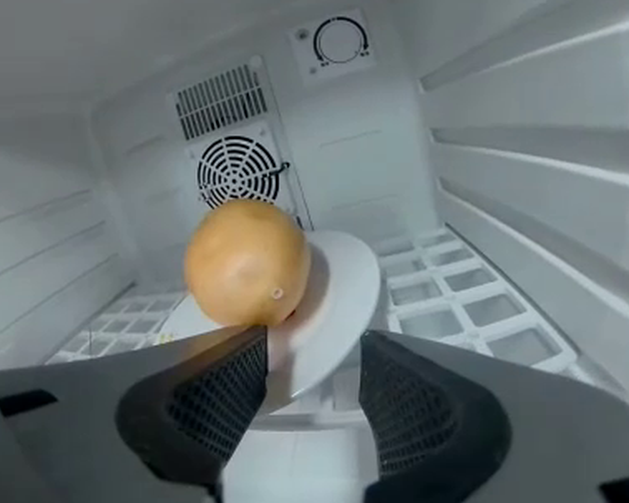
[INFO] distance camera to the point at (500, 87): 3 inches
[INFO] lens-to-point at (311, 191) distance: 9 inches
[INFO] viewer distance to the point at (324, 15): 6 inches
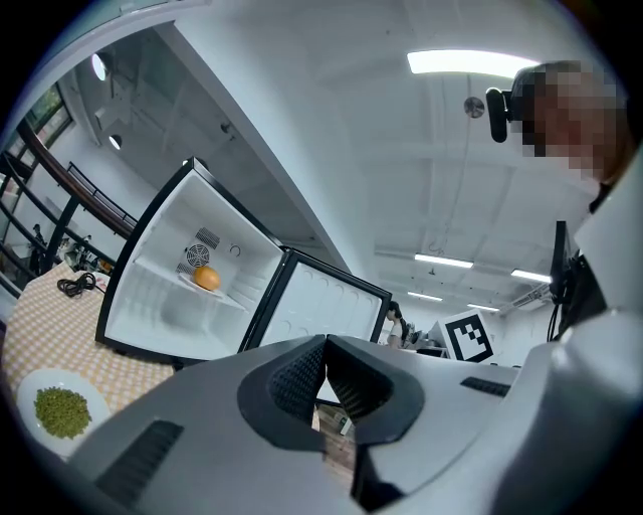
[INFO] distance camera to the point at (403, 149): 59 inches
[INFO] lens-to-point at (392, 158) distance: 65 inches
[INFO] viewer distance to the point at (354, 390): 3 inches
